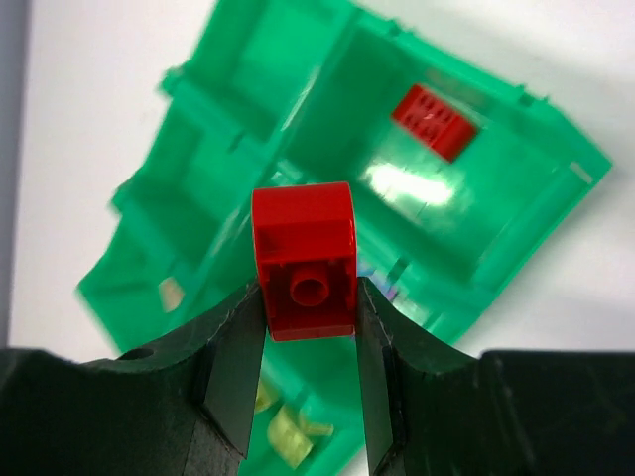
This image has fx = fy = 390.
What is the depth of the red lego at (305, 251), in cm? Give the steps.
Real size ~ 5.4 cm
Edges: (300, 186), (313, 337)
Apparent size = sqrt((313 - 300)**2 + (337 - 186)**2) = 152 px
Depth = focal length * real size / apparent size = 390 * 5.4 / 152 = 13.9 cm
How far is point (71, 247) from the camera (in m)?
0.548
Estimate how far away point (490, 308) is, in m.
0.293
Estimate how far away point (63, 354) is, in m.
0.572
